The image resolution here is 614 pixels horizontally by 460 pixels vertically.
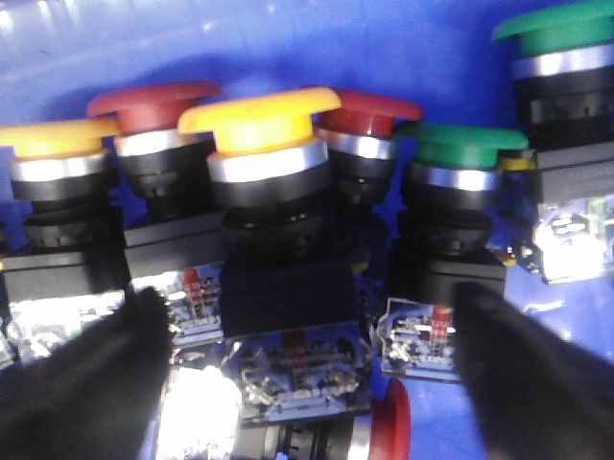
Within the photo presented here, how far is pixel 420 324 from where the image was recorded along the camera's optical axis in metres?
0.13

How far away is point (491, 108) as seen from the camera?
15.1cm

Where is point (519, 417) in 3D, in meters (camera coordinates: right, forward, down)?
(0.037, 0.082, 0.036)

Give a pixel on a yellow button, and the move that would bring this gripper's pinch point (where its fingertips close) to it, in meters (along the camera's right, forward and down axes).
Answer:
(258, 120), offset (-0.010, -0.015, -0.052)

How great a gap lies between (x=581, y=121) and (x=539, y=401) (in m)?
0.08

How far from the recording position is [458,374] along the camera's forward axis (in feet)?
0.37

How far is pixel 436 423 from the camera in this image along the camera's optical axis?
172mm

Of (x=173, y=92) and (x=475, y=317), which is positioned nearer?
(x=475, y=317)

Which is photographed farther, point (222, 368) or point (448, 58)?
point (448, 58)

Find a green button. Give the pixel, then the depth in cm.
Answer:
[460,143], 12.5 cm

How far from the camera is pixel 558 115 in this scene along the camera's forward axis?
12.5cm

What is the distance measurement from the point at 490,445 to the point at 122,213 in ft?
0.39

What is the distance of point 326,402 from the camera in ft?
0.36

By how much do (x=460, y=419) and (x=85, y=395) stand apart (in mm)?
140

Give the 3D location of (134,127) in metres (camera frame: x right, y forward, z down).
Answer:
(-0.047, 0.128, -0.022)

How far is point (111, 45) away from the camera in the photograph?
0.496 ft

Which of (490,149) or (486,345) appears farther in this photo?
(490,149)

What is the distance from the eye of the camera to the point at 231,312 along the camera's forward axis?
4.20 inches

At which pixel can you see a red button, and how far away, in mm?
(153, 101), 125 mm

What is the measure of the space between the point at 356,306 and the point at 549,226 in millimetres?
61
